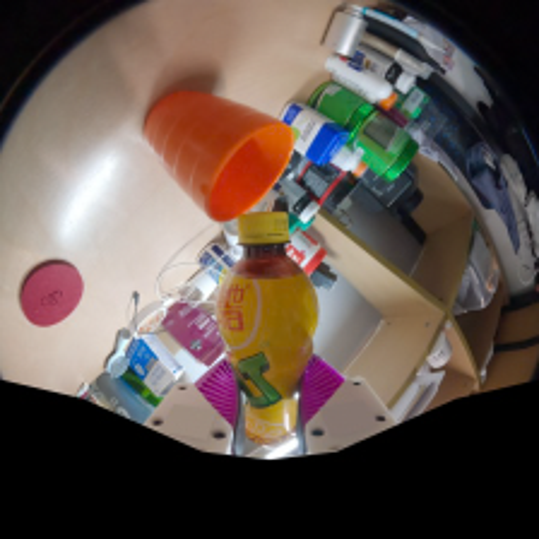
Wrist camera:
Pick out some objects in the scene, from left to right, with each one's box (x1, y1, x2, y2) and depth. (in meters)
1. green plastic bottle: [120, 368, 164, 407]; 0.392 m
2. blue and white box: [128, 334, 183, 397]; 0.366 m
3. orange plastic cup: [144, 91, 294, 221]; 0.089 m
4. purple box: [161, 303, 224, 366]; 0.445 m
5. green plastic bottle: [308, 82, 419, 180]; 0.224 m
6. wooden shelf: [344, 318, 440, 409]; 0.383 m

